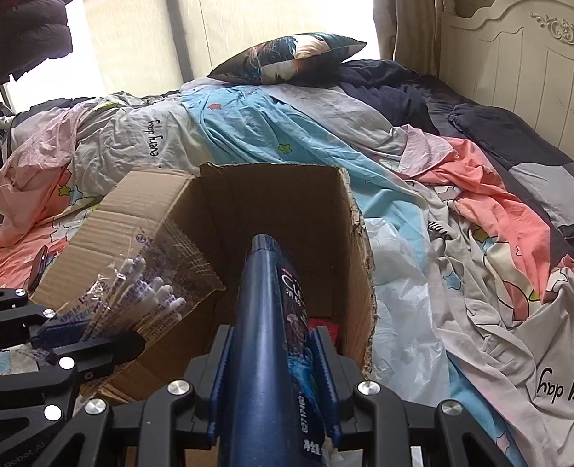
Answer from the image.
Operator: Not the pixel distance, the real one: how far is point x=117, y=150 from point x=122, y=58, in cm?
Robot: 94.0 cm
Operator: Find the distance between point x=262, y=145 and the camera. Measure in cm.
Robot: 59.1 cm
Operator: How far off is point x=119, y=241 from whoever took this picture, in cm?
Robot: 20.9 cm
